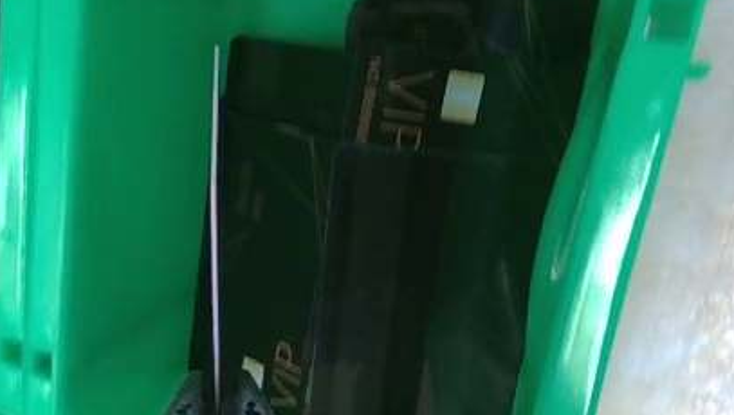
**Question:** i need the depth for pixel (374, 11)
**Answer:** roughly 19.3 cm

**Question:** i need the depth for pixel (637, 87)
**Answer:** roughly 13.5 cm

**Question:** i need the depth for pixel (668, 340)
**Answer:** roughly 21.6 cm

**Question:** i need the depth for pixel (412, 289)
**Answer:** roughly 20.5 cm

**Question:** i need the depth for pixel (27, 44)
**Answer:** roughly 15.6 cm

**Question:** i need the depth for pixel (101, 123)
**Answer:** roughly 16.6 cm

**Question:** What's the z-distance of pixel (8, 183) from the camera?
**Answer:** roughly 16.3 cm

